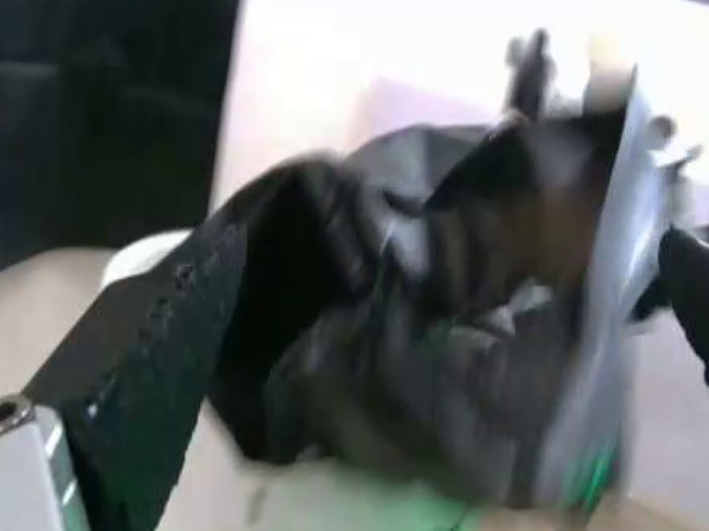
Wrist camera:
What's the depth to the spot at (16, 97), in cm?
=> The depth is 37.3 centimeters.
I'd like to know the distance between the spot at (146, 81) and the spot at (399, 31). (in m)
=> approx 0.615 meters
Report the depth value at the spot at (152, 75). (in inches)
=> Roughly 18.4 inches from the viewpoint.
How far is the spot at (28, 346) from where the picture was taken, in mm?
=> 474 millimeters.
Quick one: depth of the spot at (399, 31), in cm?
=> Roughly 97.8 centimeters from the viewpoint.
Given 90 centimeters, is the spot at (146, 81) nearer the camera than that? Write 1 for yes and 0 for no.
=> 1
